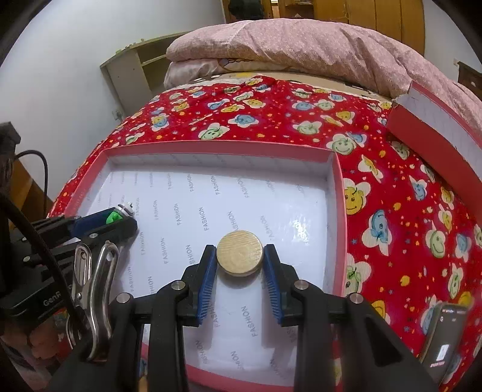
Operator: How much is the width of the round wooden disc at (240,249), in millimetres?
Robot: Maybe 29 mm.
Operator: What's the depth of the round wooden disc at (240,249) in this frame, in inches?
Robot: I'd estimate 4.6 in.
